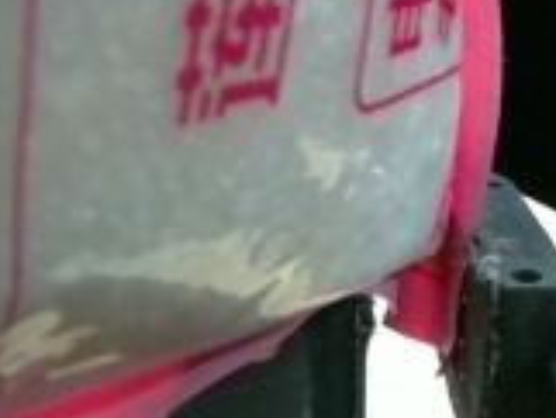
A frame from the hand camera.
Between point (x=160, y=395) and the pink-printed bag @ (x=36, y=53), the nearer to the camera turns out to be the pink-printed bag @ (x=36, y=53).
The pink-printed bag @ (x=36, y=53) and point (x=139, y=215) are 0.015 m apart.
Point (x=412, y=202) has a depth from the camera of 0.078 m.
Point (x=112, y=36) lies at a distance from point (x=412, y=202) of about 0.041 m.
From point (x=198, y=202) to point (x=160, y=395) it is 0.018 m.
